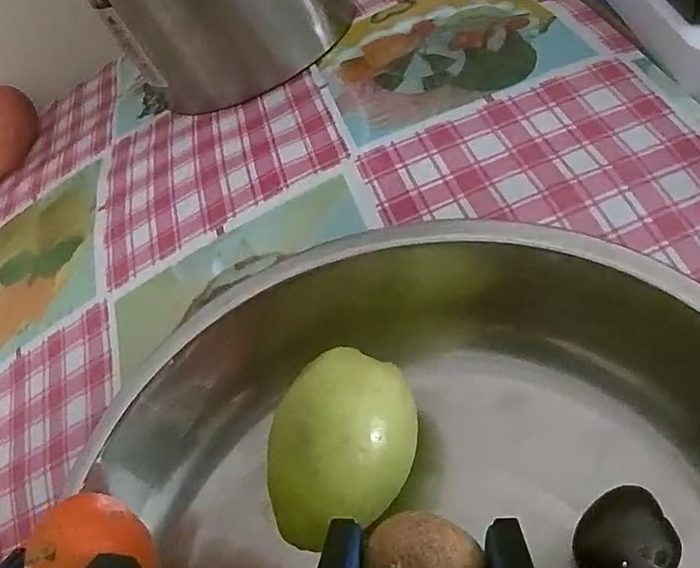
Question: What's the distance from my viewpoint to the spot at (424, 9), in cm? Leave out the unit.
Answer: 29.3

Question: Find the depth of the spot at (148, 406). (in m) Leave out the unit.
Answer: 0.174

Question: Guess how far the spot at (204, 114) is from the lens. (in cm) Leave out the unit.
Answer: 31.0

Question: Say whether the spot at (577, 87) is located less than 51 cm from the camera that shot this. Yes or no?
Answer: Yes

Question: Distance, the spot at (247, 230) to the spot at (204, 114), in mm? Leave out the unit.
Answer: 108

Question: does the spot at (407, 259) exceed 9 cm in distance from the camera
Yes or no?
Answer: Yes

